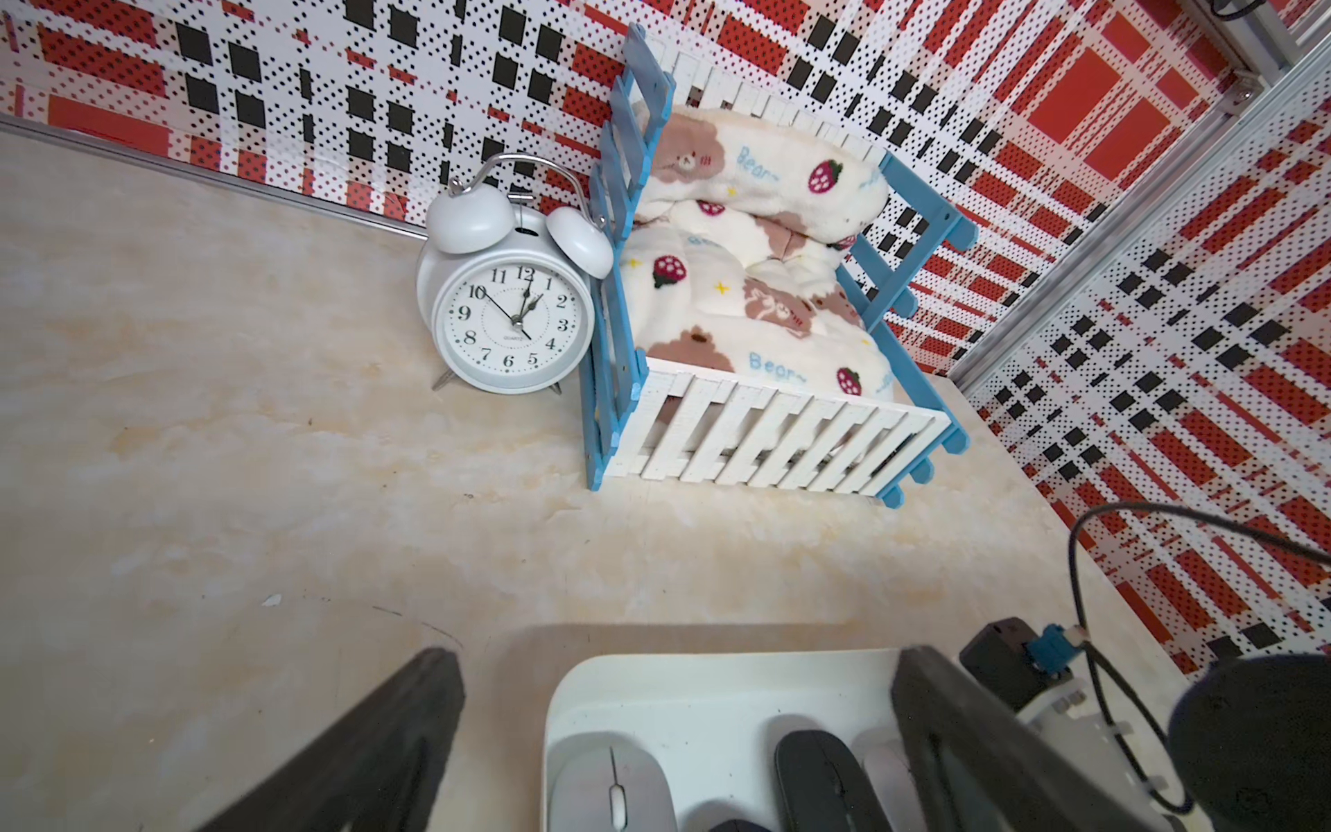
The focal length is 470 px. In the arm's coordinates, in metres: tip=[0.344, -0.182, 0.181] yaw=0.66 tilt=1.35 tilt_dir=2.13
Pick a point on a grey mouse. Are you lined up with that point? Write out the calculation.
Grey mouse: at (612, 790)
Spot straight below the gripper: below the image
Gap right in the image: about 0.040 m
Gap up in the image: about 0.016 m
Image right, in the arm's axes = (cos(yaw), sin(yaw)) = (cos(0.66), sin(0.66)) = (0.790, 0.613)
Image up, in the arm's axes = (-sin(yaw), cos(yaw)) = (-0.613, 0.790)
Move = gap right * image right + gap up * image up = 0.040 * (0.790, 0.613) + 0.016 * (-0.613, 0.790) = (0.022, 0.037) m
New position = tip + move = (0.344, -0.182) + (0.022, 0.037) = (0.366, -0.145) m
Length of the move = sqrt(0.022^2 + 0.037^2) = 0.043 m
Lined up (within 0.02 m)? 0.043 >= 0.02, so no
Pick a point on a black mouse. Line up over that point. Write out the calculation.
Black mouse: at (825, 787)
Spot straight below the gripper: below the image
Gap right in the image: about 0.154 m
Gap up in the image: about 0.026 m
Image right, in the arm's axes = (cos(yaw), sin(yaw)) = (cos(0.66), sin(0.66)) = (0.790, 0.613)
Image up, in the arm's axes = (-sin(yaw), cos(yaw)) = (-0.613, 0.790)
Move = gap right * image right + gap up * image up = 0.154 * (0.790, 0.613) + 0.026 * (-0.613, 0.790) = (0.106, 0.115) m
New position = tip + move = (0.344, -0.182) + (0.106, 0.115) = (0.450, -0.067) m
Length of the move = sqrt(0.106^2 + 0.115^2) = 0.156 m
Lined up to begin with (within 0.02 m)? 0.156 >= 0.02, so no
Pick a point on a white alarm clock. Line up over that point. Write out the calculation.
White alarm clock: at (506, 264)
Spot straight below the gripper: below the image
Gap right in the image: about -0.083 m
Gap up in the image: about 0.234 m
Image right, in the arm's axes = (cos(yaw), sin(yaw)) = (cos(0.66), sin(0.66)) = (0.790, 0.613)
Image up, in the arm's axes = (-sin(yaw), cos(yaw)) = (-0.613, 0.790)
Move = gap right * image right + gap up * image up = -0.083 * (0.790, 0.613) + 0.234 * (-0.613, 0.790) = (-0.209, 0.134) m
New position = tip + move = (0.344, -0.182) + (-0.209, 0.134) = (0.135, -0.048) m
Length of the move = sqrt((-0.209)^2 + 0.134^2) = 0.248 m
Lined up to begin with (within 0.02 m)? 0.248 >= 0.02, so no
